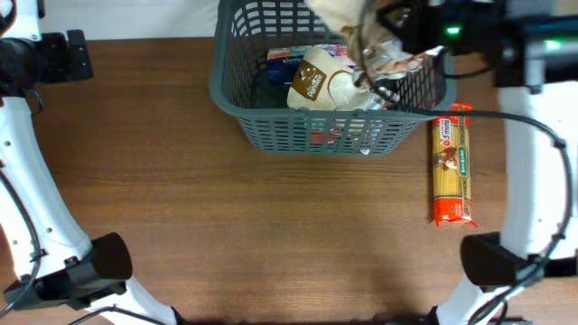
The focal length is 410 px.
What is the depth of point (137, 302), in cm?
57.4
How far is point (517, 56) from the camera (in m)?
0.389
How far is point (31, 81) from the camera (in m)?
0.515
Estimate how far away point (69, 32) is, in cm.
57.4
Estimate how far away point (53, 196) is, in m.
0.436
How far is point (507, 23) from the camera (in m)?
0.399
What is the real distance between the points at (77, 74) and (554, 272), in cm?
66.9
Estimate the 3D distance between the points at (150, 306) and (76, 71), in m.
0.359
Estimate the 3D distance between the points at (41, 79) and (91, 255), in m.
0.268
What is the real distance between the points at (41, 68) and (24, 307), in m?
0.293
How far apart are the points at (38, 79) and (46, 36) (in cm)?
6.1
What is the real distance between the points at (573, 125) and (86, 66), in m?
0.603
